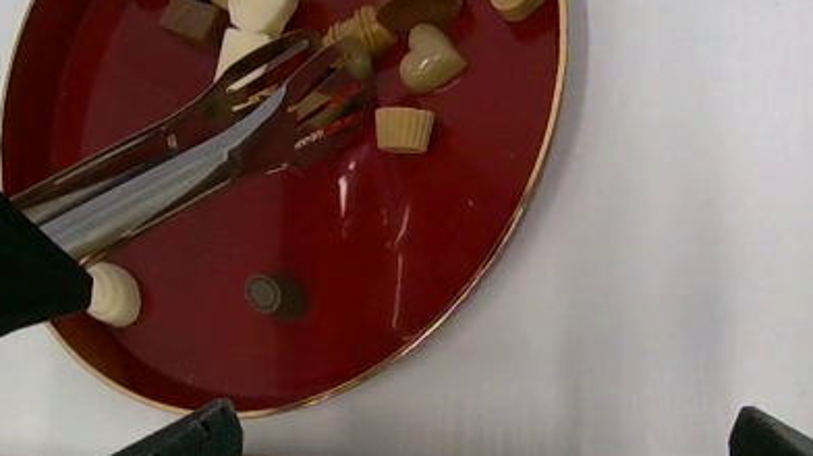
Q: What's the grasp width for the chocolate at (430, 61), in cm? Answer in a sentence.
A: From the image, the width of the chocolate at (430, 61) is estimated at 2.5cm.
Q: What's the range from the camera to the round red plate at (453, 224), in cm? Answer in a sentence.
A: In this image, the depth of the round red plate at (453, 224) is roughly 34.5cm.
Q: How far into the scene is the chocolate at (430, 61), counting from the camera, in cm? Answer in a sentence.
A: The chocolate at (430, 61) lies at roughly 34.7cm from the camera.
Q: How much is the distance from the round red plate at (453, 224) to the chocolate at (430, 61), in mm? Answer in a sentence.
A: The round red plate at (453, 224) and the chocolate at (430, 61) sit about 71mm from each other.
